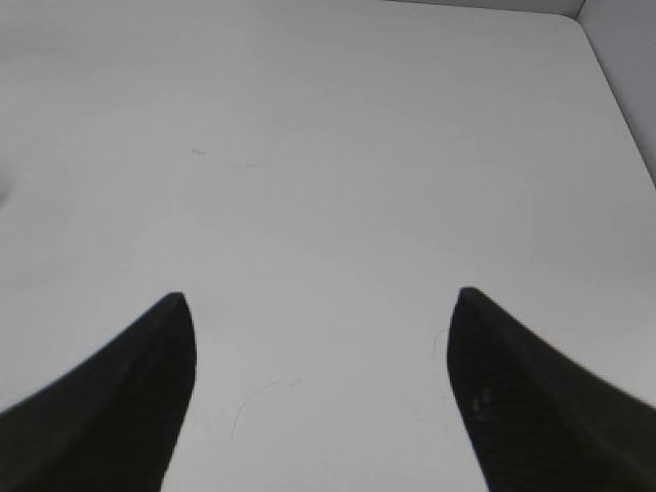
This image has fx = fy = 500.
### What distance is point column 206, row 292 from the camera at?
The camera is 0.360 m from point column 206, row 292.

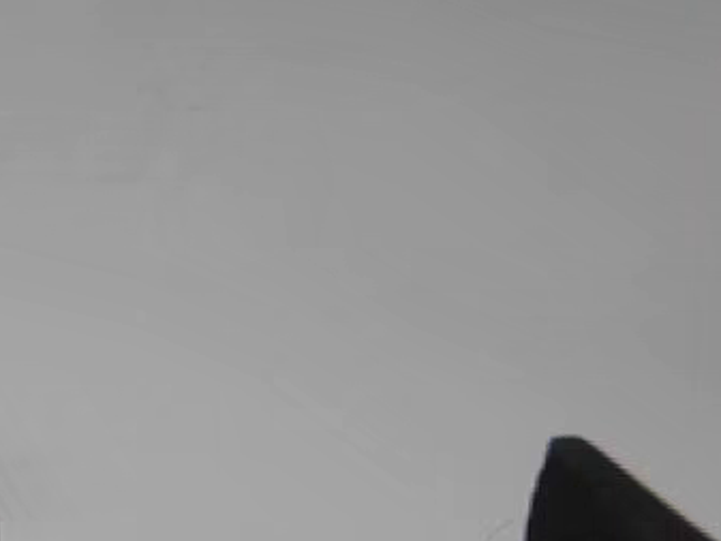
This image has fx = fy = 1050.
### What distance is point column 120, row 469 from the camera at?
The camera is 0.347 m from point column 120, row 469.

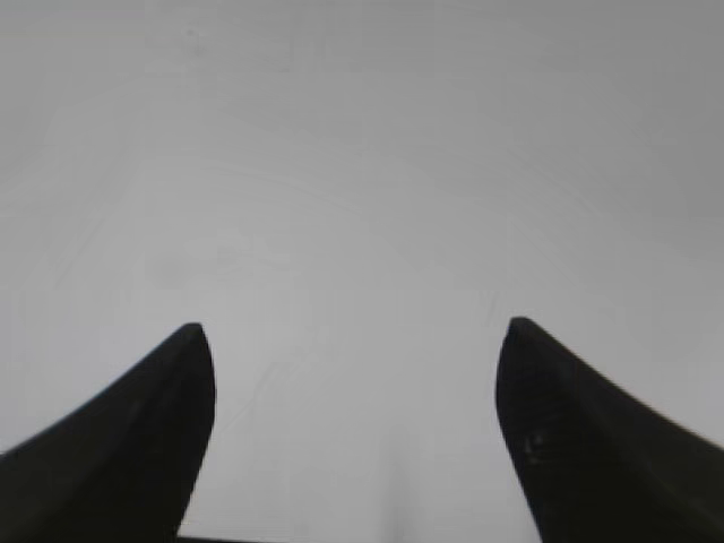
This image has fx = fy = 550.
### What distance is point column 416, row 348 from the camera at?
The camera is 0.302 m from point column 416, row 348.

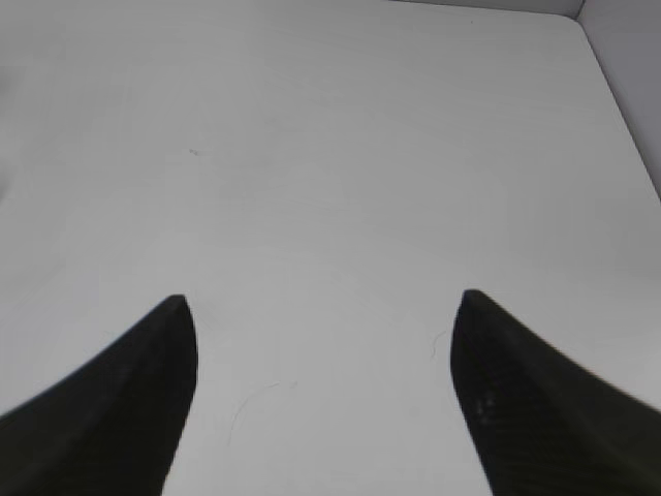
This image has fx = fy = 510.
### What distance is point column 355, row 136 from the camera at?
The camera is 0.464 m from point column 355, row 136.

